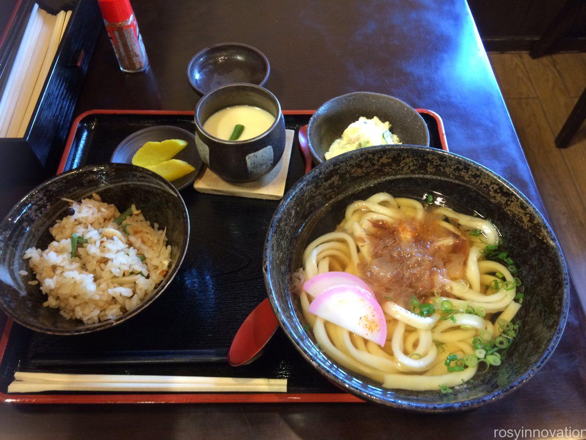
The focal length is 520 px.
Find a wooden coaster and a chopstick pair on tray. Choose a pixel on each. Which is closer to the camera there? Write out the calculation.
Wooden coaster: at (251, 188), depth ≈ 48.7 cm
Chopstick pair on tray: at (139, 383), depth ≈ 37.6 cm
Comparison: 37.6 < 48.7
Closer to the camera: chopstick pair on tray
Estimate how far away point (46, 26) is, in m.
0.58
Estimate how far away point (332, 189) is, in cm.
39.0
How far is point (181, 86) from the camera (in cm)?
59.9
